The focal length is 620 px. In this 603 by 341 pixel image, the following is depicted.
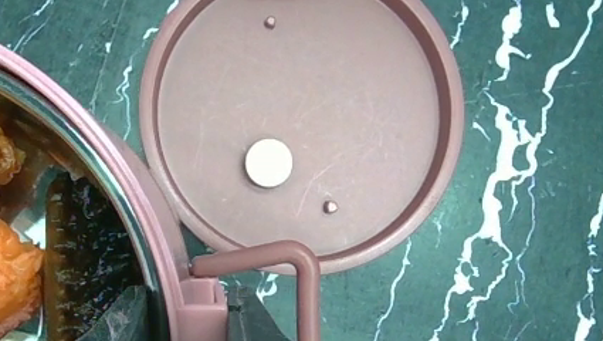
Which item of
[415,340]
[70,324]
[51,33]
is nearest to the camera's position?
[70,324]

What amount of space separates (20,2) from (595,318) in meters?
0.309

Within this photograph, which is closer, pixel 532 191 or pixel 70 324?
pixel 70 324

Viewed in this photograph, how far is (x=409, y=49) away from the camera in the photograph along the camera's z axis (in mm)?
300

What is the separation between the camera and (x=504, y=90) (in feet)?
1.013

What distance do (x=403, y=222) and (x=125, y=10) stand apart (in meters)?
0.160

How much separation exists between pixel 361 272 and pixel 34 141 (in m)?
0.175

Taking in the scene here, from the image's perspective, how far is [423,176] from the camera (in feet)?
0.975

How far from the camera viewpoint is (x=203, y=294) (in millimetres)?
130

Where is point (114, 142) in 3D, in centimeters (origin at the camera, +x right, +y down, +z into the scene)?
(-3.9, -0.6, 12.5)

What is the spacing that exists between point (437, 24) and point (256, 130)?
9.6 centimetres

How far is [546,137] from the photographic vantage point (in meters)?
0.311

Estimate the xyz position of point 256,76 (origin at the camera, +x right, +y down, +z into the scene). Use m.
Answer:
(-0.022, -0.043, 0.287)

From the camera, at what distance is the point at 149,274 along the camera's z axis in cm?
12.4

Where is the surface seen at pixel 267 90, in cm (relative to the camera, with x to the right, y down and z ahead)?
(-1.7, -3.6, 28.8)

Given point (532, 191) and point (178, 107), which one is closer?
point (178, 107)

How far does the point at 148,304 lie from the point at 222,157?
16.5cm

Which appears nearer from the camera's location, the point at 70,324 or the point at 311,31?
the point at 70,324

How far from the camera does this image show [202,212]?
0.279 metres

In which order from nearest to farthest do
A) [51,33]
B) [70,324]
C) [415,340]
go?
[70,324] < [51,33] < [415,340]

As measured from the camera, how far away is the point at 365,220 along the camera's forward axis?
0.290 metres

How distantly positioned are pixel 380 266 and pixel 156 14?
156mm

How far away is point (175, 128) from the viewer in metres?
0.280
